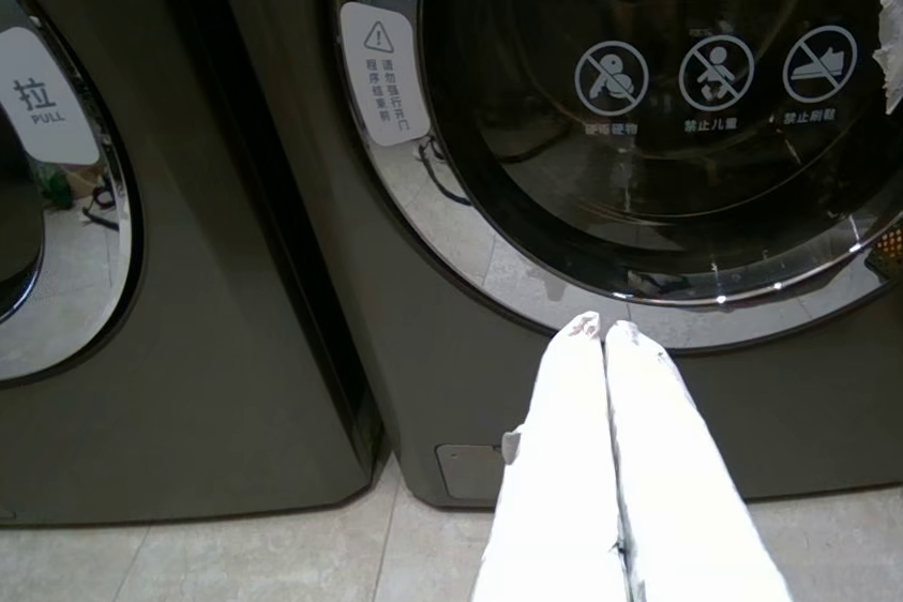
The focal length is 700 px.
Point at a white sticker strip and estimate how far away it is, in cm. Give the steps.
Pixel: (378, 32)
Edges: (350, 77), (416, 65)
Size in the image = sqrt((416 - 350)**2 + (77 - 65)**2) = 67 px
True size ~ 4.7 cm
Distance from the camera = focal length * true size / size in the image = 700 * 4.7 / 67 = 49.1 cm
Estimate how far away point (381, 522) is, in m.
0.92
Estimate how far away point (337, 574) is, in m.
0.87
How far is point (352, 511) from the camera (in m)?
0.93
